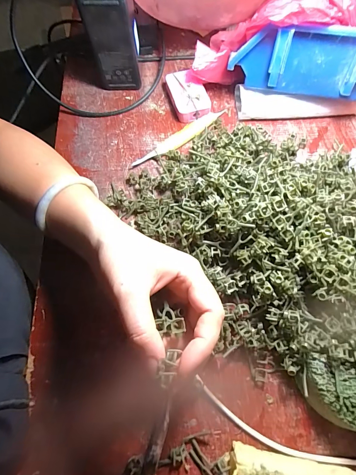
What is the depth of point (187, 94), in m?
0.379
